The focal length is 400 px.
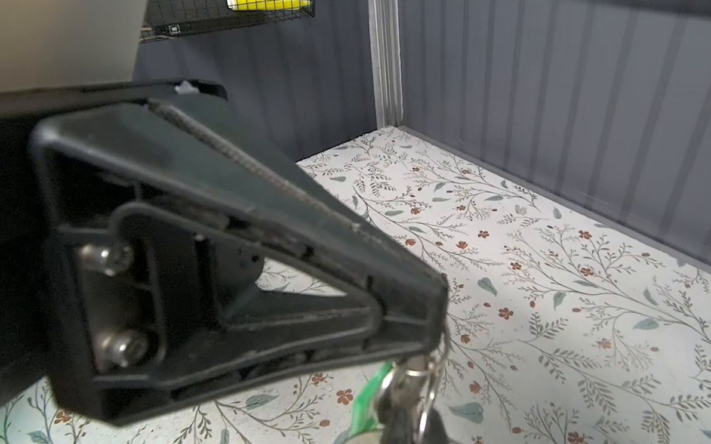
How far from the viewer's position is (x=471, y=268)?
1.715 ft

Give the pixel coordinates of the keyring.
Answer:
(415, 370)

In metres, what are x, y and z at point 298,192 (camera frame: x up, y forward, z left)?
(0.006, 0.092, 0.012)

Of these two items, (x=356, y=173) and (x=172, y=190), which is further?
(x=356, y=173)

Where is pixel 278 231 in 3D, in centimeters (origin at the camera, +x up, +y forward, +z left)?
(-0.2, 8.6, 1.5)

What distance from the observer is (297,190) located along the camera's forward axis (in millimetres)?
92

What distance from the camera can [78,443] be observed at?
422 millimetres

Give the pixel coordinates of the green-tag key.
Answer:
[366,410]

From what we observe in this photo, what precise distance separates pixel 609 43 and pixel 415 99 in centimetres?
44.4

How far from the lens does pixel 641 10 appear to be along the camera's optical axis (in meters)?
0.443

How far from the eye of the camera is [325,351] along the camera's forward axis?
96 millimetres

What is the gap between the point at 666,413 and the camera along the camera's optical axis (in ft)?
1.120

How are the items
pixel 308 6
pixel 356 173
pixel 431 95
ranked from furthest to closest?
pixel 431 95 > pixel 356 173 > pixel 308 6

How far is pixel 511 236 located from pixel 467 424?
277 mm

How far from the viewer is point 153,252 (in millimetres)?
92

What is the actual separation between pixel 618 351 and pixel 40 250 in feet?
1.566

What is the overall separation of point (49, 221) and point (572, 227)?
1.995 ft

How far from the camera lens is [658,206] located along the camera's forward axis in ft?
1.701
